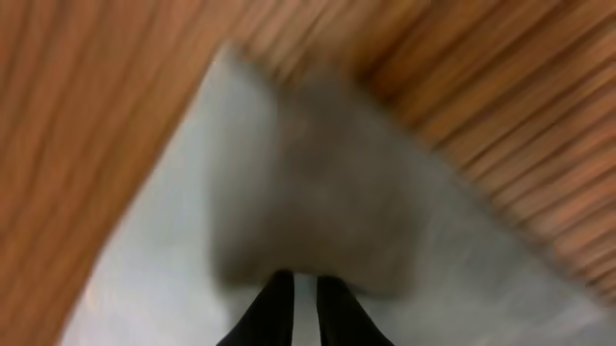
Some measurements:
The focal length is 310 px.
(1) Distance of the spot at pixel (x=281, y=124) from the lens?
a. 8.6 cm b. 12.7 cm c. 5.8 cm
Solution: a. 8.6 cm
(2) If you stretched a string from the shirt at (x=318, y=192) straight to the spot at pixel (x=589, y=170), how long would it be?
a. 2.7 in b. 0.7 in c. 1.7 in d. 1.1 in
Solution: a. 2.7 in
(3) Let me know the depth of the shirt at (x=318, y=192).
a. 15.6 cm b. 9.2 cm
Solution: b. 9.2 cm
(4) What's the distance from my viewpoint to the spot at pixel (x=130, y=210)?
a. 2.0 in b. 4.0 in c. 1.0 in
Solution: b. 4.0 in
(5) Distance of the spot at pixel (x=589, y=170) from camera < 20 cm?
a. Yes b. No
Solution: a. Yes
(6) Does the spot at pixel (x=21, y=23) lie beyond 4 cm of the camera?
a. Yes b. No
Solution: a. Yes
